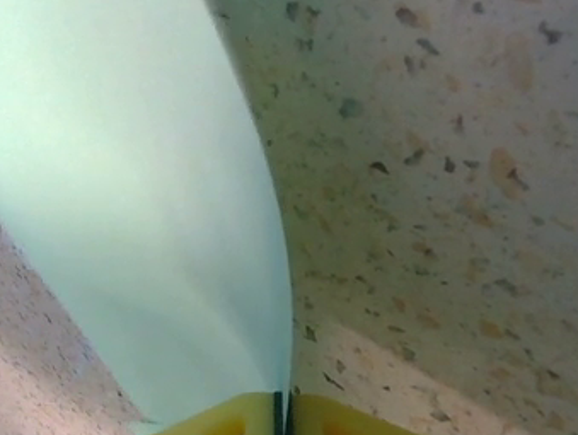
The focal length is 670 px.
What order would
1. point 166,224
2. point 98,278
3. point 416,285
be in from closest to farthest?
1. point 416,285
2. point 166,224
3. point 98,278

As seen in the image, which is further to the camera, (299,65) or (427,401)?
(427,401)

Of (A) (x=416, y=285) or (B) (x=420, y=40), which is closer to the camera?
(B) (x=420, y=40)

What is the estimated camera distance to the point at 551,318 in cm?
7.8

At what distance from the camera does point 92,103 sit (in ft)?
0.335

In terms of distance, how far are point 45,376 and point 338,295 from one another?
17.6 cm

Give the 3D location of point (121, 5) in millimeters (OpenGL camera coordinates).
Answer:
(-23, 29, -89)

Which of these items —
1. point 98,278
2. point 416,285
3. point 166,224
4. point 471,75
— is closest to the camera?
point 471,75

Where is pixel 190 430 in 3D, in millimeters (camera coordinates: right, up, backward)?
(-12, -25, -79)

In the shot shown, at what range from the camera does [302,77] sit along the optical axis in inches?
3.27

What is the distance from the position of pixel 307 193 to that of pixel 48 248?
0.223ft

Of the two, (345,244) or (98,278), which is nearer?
(345,244)

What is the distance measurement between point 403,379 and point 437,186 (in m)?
0.038

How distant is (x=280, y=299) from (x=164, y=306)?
0.031m

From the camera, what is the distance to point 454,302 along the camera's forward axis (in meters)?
0.087

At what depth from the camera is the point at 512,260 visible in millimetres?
77

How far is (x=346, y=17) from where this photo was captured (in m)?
0.074

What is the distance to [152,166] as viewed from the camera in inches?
4.07

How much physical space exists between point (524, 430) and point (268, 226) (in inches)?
1.76

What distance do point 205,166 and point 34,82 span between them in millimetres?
33

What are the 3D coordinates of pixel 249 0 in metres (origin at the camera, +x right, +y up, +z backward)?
(-0.005, 0.027, -0.081)

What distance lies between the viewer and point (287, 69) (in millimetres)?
84

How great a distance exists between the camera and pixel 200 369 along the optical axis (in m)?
0.131
